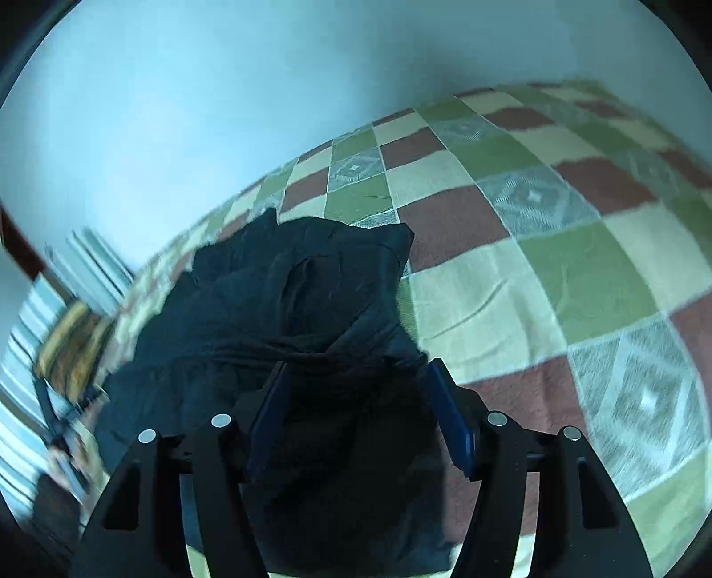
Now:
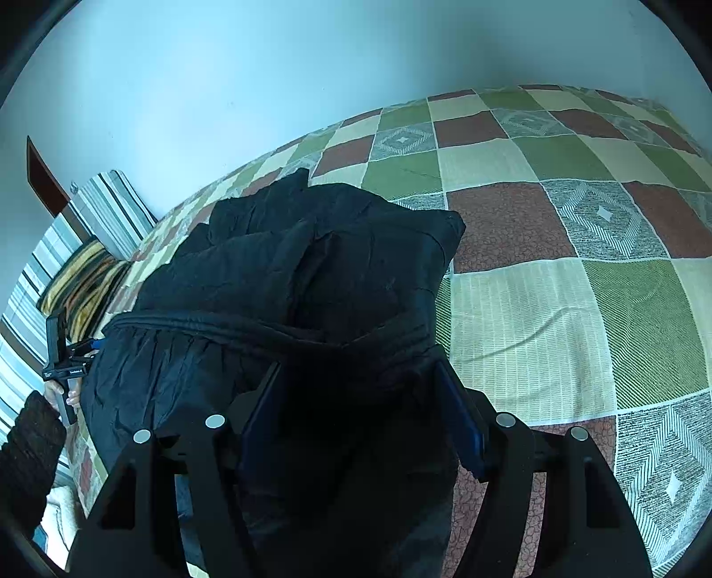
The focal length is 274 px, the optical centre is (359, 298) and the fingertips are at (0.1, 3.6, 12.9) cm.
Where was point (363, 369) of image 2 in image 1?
[349, 358]
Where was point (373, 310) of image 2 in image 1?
[350, 311]
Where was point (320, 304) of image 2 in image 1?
[307, 315]
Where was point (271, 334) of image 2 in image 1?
[270, 346]
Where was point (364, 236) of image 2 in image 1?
[334, 256]
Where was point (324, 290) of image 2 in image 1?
[308, 304]
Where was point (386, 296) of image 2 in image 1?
[356, 299]
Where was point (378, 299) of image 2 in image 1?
[353, 303]
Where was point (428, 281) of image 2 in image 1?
[391, 282]
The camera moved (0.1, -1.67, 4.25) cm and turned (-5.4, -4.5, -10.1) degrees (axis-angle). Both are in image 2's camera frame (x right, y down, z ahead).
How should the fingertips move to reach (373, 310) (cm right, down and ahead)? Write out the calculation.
Same point in image 1: (350, 311)
Lens distortion: small
Without the rotation = (350, 311) rotated by (5.4, 4.5, 10.1) degrees = (372, 285)
Disparity in y = 285 - 310 = -25 px
Pixels from centre = 285 - 298 = -13 px
Depth = (focal length · move down - pixels from centre · move ahead) / disparity = (274 · (-1.67) - (-13) · 4.25) / (-25) = (-457.58 - (-55.25)) / (-25) = -402.33 / (-25) = 16.1 cm
Right of the camera = (x - centre x) · depth / focal length = (373 - 359) · 16.1 / 274 = 0.8 cm
Down from the camera = (y - centre y) · depth / focal length = (310 - 298) · 16.1 / 274 = 0.7 cm
Offset = (right, down, depth) - fingertips = (0.8, 0.7, 16.1) - (0.1, 3.6, 12.9) = (0.7, -2.9, 3.2) cm
Between the fingers? no
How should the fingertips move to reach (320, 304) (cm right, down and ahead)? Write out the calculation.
Same point in image 1: (307, 315)
Lens distortion: small
Without the rotation = (307, 315) rotated by (5.4, 4.5, 10.1) degrees = (329, 282)
Disparity in y = 282 - 304 = -22 px
Pixels from centre = 282 - 298 = -16 px
Depth = (focal length · move down - pixels from centre · move ahead) / disparity = (274 · (-1.67) - (-16) · 4.25) / (-22) = (-457.58 - (-68)) / (-22) = -389.58 / (-22) = 17.7 cm
Right of the camera = (x - centre x) · depth / focal length = (320 - 359) · 17.7 / 274 = -2.5 cm
Down from the camera = (y - centre y) · depth / focal length = (304 - 298) · 17.7 / 274 = 0.4 cm
Offset = (right, down, depth) - fingertips = (-2.5, 0.4, 17.7) - (0.1, 3.6, 12.9) = (-2.6, -3.2, 4.8) cm
Between the fingers? no
